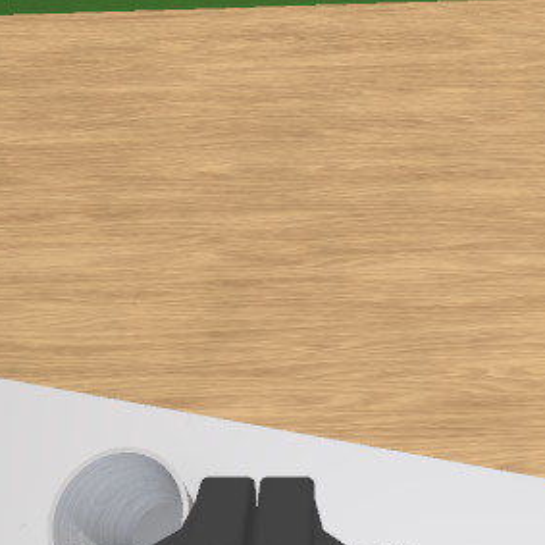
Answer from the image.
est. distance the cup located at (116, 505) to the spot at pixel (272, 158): 32.3 centimetres
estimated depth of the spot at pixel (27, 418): 45.2 centimetres
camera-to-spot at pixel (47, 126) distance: 59.3 centimetres
